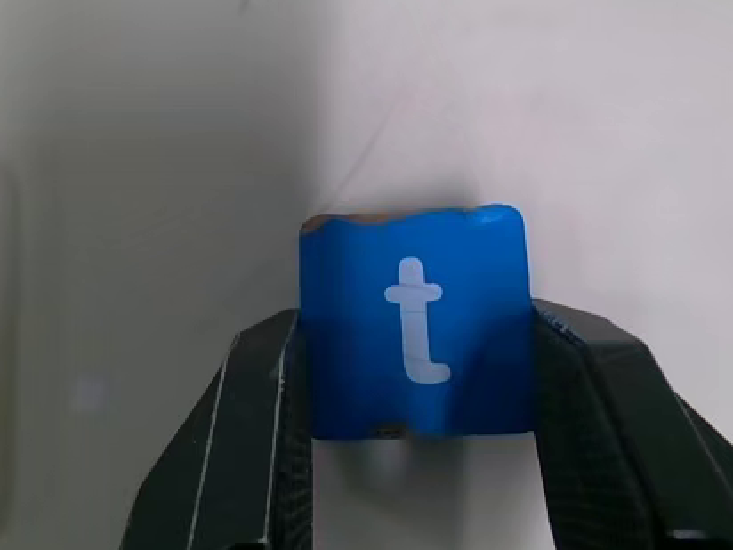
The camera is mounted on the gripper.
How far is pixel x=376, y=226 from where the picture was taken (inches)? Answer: 3.8 in
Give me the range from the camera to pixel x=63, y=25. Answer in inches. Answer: 5.0 in
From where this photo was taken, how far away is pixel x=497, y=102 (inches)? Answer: 5.0 in
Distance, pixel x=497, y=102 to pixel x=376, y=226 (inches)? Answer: 1.8 in
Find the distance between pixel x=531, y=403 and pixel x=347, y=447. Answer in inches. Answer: 1.3 in
